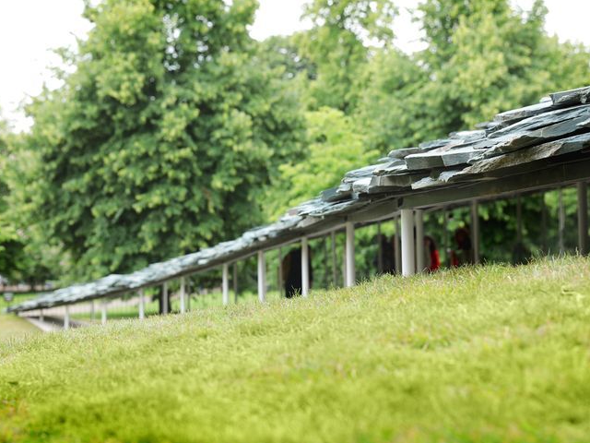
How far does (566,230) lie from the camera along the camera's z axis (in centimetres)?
2522

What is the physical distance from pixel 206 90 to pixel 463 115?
8.46m

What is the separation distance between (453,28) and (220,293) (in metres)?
13.4

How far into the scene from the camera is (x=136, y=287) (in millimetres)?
18926

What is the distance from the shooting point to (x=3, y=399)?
21.7 feet

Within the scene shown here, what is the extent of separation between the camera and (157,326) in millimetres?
9297

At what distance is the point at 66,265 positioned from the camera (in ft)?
95.6

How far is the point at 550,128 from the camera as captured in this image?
7.46 meters

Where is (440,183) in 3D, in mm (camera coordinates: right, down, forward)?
(1825, -481, 9122)

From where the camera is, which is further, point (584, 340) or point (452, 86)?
point (452, 86)

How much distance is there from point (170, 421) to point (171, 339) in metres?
2.83

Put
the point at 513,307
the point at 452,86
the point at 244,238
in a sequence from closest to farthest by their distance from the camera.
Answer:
the point at 513,307
the point at 244,238
the point at 452,86

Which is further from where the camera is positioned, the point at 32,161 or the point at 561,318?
the point at 32,161

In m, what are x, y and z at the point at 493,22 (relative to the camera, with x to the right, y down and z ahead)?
(6.52, -6.52, 23.84)

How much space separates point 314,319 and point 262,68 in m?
19.6

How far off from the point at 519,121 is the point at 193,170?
16.0m

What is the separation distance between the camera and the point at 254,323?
24.9 feet

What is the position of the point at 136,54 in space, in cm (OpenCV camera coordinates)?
(-514, -541, 2338)

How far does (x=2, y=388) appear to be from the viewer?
691cm

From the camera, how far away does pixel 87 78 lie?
2324 cm

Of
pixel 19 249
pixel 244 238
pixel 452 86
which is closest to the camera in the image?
pixel 244 238

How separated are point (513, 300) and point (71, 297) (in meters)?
17.1
